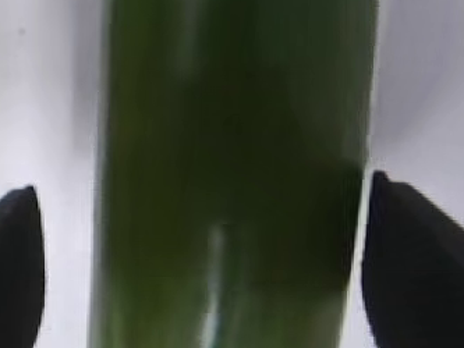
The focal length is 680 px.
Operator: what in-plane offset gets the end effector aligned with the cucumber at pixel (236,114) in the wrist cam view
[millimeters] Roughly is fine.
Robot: 5 millimetres right, then 27 millimetres up.
